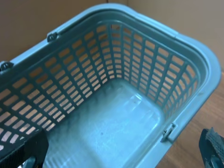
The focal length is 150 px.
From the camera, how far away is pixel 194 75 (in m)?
0.29

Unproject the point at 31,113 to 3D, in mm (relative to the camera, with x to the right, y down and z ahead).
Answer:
(-203, 75, 402)

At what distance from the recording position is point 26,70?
31.6 centimetres

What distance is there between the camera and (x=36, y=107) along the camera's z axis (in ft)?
1.28

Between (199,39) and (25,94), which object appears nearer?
(25,94)

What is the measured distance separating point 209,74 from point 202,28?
0.37m

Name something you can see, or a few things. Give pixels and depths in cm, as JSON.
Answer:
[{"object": "grey-blue basket", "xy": [194, 60], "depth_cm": 25.9}]

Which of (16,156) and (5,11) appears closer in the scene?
(16,156)

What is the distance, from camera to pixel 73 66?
15.88 inches

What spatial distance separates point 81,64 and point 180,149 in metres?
0.37

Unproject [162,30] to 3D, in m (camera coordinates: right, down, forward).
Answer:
(0.097, -0.104, 0.285)

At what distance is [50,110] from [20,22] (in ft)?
0.95

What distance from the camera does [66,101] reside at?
1.500 ft

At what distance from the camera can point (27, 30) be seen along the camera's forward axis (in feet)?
1.66

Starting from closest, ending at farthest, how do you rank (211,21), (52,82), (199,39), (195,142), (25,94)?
(25,94) < (52,82) < (195,142) < (211,21) < (199,39)

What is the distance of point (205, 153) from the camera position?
0.09 m

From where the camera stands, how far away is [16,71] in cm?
30.4

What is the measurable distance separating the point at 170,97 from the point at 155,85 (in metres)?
0.05
